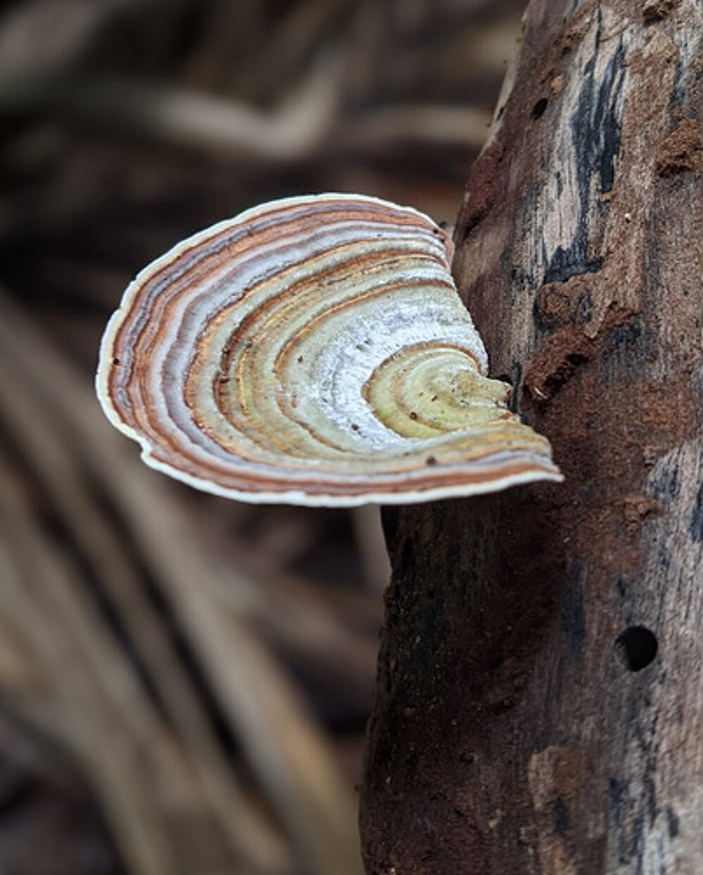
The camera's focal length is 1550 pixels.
Question: What is the depth value of the shelf mushroom?
Answer: 19.9 centimeters

